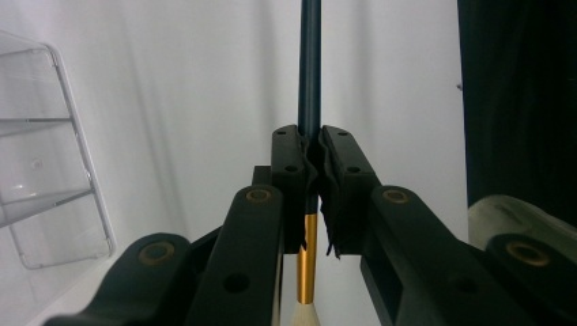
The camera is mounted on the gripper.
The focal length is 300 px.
### the point at [168, 107] vs the thin dark stick @ [310, 61], which is further away
The point at [168, 107].

### Out of the point at [331, 162] and the point at [188, 204], which is closer in?
The point at [331, 162].

### Depth comparison between the point at [162, 132] and the point at [471, 45]: which is farther?
The point at [471, 45].

